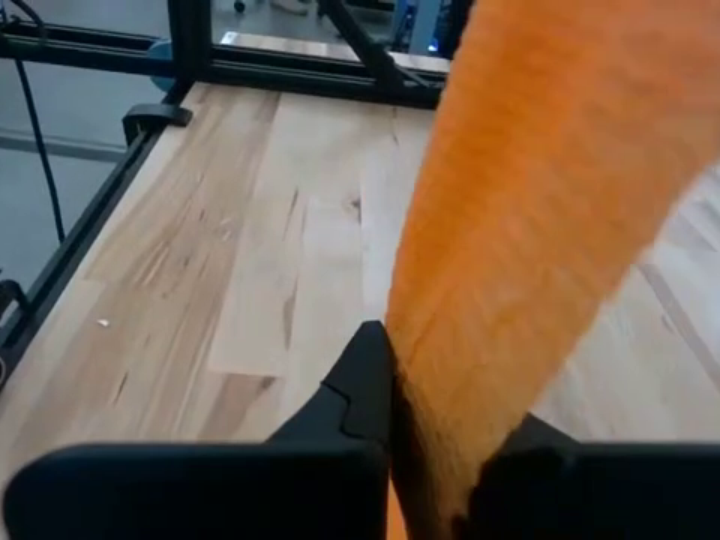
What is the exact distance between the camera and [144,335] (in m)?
0.272

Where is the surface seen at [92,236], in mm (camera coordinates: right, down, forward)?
(-184, -23, 327)

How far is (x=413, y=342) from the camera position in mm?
83

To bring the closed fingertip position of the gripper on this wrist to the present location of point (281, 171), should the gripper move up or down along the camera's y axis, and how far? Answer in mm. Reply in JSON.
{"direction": "up", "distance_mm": 103}

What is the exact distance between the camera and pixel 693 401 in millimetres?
297

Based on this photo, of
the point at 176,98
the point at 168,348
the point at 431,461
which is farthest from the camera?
the point at 176,98

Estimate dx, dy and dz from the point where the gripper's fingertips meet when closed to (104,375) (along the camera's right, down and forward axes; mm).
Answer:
(-140, 37, 140)

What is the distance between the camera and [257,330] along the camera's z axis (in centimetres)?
28.7

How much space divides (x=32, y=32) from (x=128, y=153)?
0.871 feet

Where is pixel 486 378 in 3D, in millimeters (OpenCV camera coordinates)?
(17, 15, 67)

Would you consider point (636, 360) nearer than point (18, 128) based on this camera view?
Yes

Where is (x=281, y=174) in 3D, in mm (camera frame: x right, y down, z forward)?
(-68, -82, 417)

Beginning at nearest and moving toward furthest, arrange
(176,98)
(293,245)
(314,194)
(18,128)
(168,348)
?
(168,348) < (293,245) < (314,194) < (176,98) < (18,128)

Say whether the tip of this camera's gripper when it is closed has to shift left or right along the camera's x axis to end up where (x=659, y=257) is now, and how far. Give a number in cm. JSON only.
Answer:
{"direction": "right", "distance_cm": 23.7}

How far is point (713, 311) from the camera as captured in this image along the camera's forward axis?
36.2 cm

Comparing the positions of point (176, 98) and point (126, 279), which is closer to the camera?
point (126, 279)

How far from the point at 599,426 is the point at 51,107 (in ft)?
7.007

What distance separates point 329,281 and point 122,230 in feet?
0.493

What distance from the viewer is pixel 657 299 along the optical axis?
1.193ft

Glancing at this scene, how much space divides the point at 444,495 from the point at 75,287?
29.1cm

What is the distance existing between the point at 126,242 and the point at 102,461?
327 mm

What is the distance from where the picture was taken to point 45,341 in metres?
0.259

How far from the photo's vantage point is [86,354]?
0.257m

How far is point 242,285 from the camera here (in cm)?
31.3

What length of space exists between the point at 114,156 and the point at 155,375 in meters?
1.590

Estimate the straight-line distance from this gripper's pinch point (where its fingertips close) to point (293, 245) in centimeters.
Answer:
24.9

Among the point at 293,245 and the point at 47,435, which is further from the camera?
the point at 293,245
